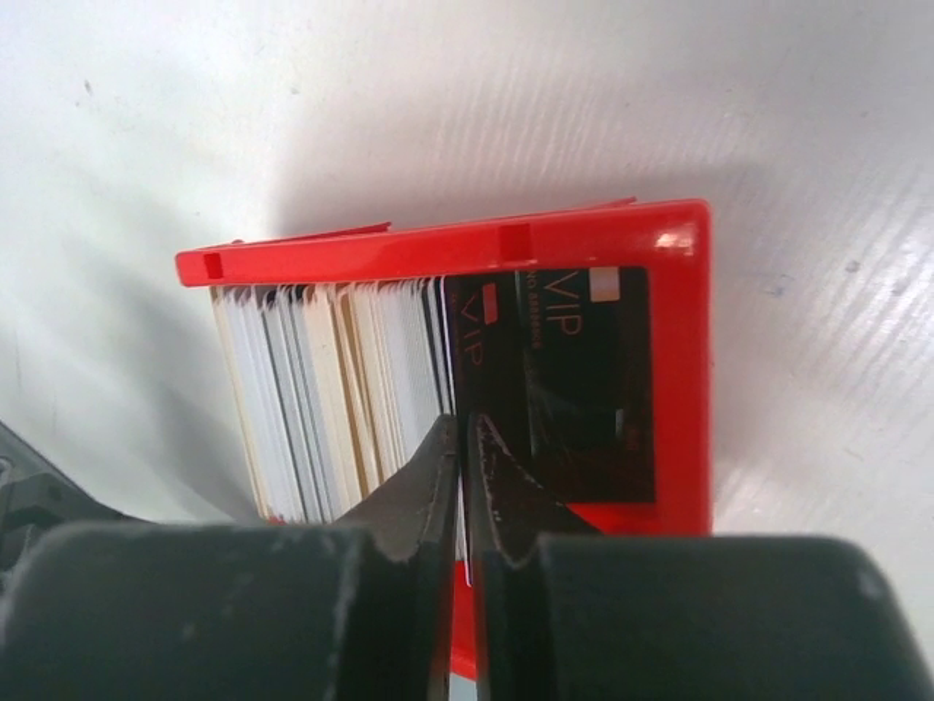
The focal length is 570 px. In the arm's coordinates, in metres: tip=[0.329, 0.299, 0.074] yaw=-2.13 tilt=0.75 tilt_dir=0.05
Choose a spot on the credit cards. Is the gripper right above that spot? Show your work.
Credit cards: at (329, 395)
Spot straight below the gripper: (502, 397)
Offset right in the picture ≈ -0.053 m
Offset up in the picture ≈ -0.002 m
Picture right, in the arm's axes = (cos(yaw), sin(yaw)) = (cos(-2.13), sin(-2.13)) = (-0.531, -0.848)
Picture up, in the arm's axes = (-sin(yaw), cos(yaw)) = (0.848, -0.531)
Move = offset right · picture right + offset up · picture up = -0.053 · (-0.531, -0.848) + (-0.002) · (0.848, -0.531) = (0.026, 0.046) m
Goal = tip + move = (0.329, 0.299) + (0.026, 0.046) = (0.355, 0.345) m
Distance to move = √(0.026² + 0.046²) = 0.053 m
Lined up (within 0.02 m)? 0.053 ≥ 0.02, so no
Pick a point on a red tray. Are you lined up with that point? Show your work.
Red tray: at (679, 365)
Spot straight below the gripper: (502, 397)
Offset right in the picture ≈ 0.053 m
Offset up in the picture ≈ 0.027 m
Picture right, in the arm's axes = (cos(yaw), sin(yaw)) = (cos(-2.13), sin(-2.13)) = (-0.531, -0.848)
Picture up, in the arm's axes = (-sin(yaw), cos(yaw)) = (0.848, -0.531)
Move = offset right · picture right + offset up · picture up = 0.053 · (-0.531, -0.848) + 0.027 · (0.848, -0.531) = (-0.005, -0.059) m
Goal = tip + move = (0.329, 0.299) + (-0.005, -0.059) = (0.324, 0.240) m
Distance to move = √((-0.005)² + (-0.059)²) = 0.059 m
Lined up (within 0.02 m)? 0.059 ≥ 0.02, so no
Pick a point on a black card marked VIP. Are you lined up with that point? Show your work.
Black card marked VIP: at (569, 380)
Spot straight below the gripper: (502, 397)
Offset right in the picture ≈ 0.015 m
Offset up in the picture ≈ 0.004 m
Picture right, in the arm's axes = (cos(yaw), sin(yaw)) = (cos(-2.13), sin(-2.13)) = (-0.531, -0.848)
Picture up, in the arm's axes = (-sin(yaw), cos(yaw)) = (0.848, -0.531)
Move = offset right · picture right + offset up · picture up = 0.015 · (-0.531, -0.848) + 0.004 · (0.848, -0.531) = (-0.005, -0.015) m
Goal = tip + move = (0.329, 0.299) + (-0.005, -0.015) = (0.324, 0.284) m
Distance to move = √((-0.005)² + (-0.015)²) = 0.016 m
Lined up (within 0.02 m)? 0.016 < 0.02, so yes
